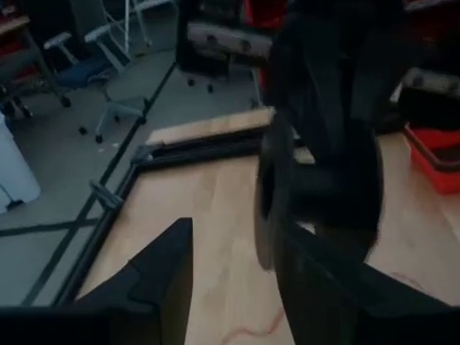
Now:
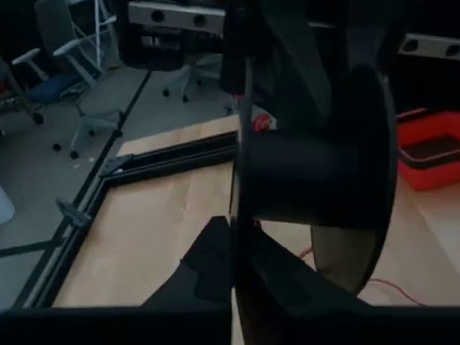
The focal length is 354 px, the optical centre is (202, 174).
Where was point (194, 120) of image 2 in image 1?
[218, 111]
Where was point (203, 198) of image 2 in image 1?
[231, 187]
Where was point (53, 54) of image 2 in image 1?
[85, 40]
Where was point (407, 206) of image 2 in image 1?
[431, 209]
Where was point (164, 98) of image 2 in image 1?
[189, 88]
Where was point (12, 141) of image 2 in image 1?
[40, 122]
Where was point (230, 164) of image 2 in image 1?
[256, 157]
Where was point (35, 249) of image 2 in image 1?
[59, 228]
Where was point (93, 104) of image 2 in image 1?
[119, 90]
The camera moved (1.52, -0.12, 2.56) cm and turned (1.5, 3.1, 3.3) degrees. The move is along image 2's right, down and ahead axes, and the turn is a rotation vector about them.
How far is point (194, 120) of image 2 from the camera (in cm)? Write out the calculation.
Match in image 1: (218, 111)
Lens distortion: small
Without the rotation = (218, 111) rotated by (-1.5, -3.1, -3.3) degrees = (195, 120)
Parallax in x = 195 - 194 = 1 px, too small to triangulate
Depth ≈ 272.5 cm
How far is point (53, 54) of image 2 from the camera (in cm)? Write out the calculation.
Match in image 1: (85, 40)
Lens distortion: small
Without the rotation = (85, 40) rotated by (-1.5, -3.1, -3.3) degrees = (57, 55)
Parallax in x = 57 - 53 = 4 px, too small to triangulate
Depth ≈ 262.3 cm
